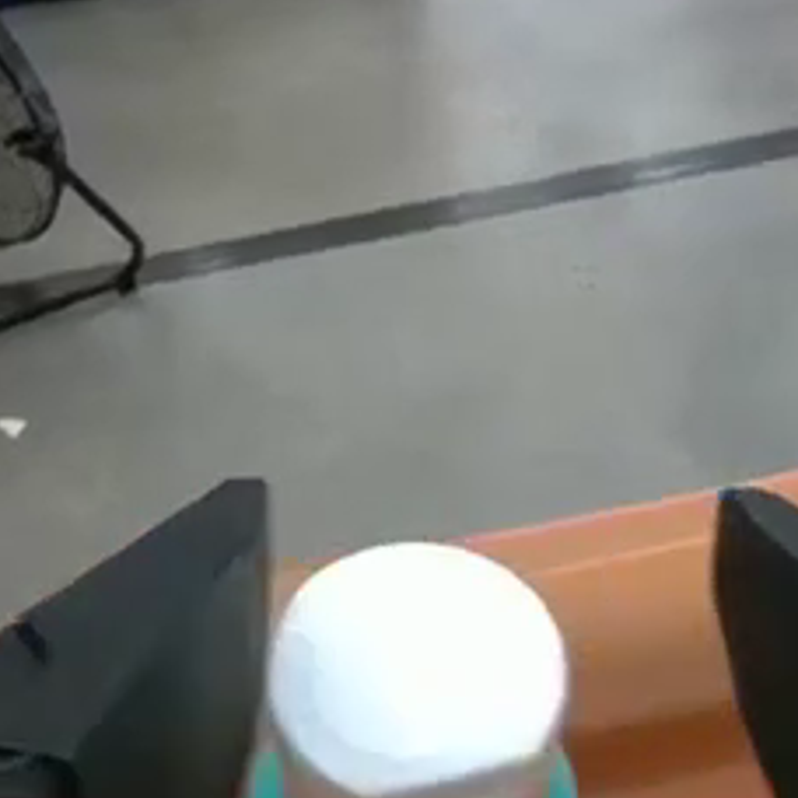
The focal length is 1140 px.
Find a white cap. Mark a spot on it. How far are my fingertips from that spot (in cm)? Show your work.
Where the fingertips would meet: pixel (494, 556), depth ≈ 11.0 cm
White cap: pixel (418, 680), depth ≈ 8.9 cm
Forward = object depth − fingertip depth = 8.9 − 11.0 = -2.1 cm
Right of the fingertips ≈ -0.8 cm
Down from the fingertips ≈ 0.6 cm
Distance = √(forward² + right² + down²) = √((-2.1)² + (-0.8)² + 0.6²) = 2.3 cm
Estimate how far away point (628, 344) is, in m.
1.514
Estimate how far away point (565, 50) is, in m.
2.098
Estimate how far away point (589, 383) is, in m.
1.465
